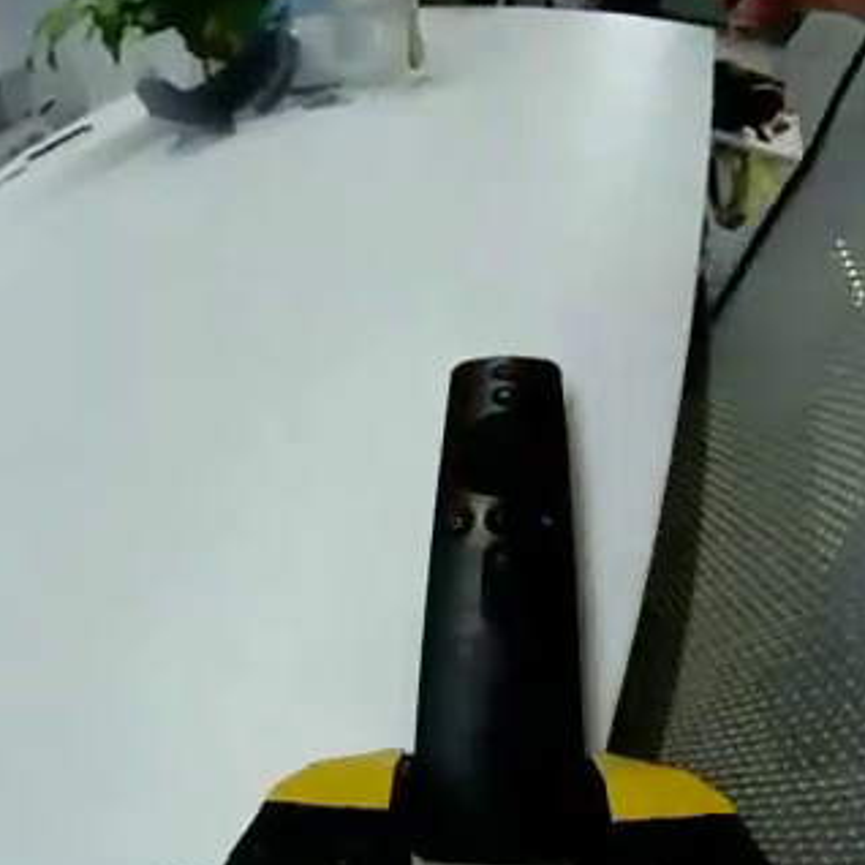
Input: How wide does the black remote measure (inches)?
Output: About 1.4 inches
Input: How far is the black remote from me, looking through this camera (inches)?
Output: About 4.8 inches
